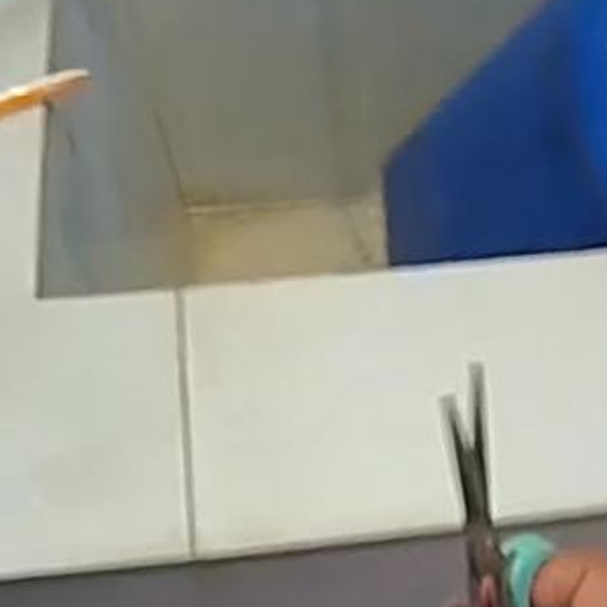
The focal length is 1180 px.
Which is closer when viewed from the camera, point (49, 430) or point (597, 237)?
point (49, 430)

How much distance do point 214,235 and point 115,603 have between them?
2.049ft

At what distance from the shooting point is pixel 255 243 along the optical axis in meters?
1.128

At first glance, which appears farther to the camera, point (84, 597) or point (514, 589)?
point (84, 597)

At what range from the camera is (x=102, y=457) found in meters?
0.517

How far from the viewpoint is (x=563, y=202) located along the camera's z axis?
612 mm

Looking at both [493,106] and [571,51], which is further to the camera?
[493,106]

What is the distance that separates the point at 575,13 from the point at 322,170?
50.1 cm

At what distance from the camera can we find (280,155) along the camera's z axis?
1.077m

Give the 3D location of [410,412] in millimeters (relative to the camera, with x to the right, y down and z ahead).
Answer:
(48, 48, 533)

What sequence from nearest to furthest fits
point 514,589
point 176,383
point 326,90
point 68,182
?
point 514,589 < point 176,383 < point 68,182 < point 326,90

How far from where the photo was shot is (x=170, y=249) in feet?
3.625

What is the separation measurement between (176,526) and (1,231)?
18.1 centimetres

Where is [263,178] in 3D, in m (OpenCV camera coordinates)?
(-0.037, -0.116, 1.094)

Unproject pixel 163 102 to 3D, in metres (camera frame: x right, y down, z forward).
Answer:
(-0.124, -0.179, 1.051)

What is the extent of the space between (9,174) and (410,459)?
0.793ft

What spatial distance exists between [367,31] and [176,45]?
196 millimetres

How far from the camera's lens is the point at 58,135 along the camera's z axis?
648mm

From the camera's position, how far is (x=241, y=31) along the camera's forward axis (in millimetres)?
996

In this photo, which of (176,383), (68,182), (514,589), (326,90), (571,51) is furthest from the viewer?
(326,90)

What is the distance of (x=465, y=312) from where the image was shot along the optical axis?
1.795ft

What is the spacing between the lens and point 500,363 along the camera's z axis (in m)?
0.542

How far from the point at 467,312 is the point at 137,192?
576 mm
